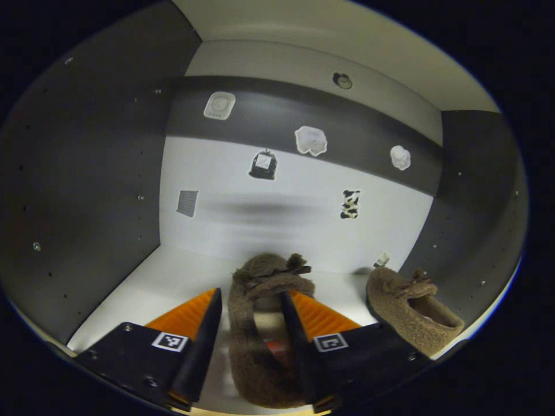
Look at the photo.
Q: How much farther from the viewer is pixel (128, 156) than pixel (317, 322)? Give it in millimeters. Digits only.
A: 57
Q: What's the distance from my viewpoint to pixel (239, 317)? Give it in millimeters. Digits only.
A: 120
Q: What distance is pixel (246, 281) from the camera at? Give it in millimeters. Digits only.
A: 156
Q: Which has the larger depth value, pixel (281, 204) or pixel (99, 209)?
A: pixel (281, 204)
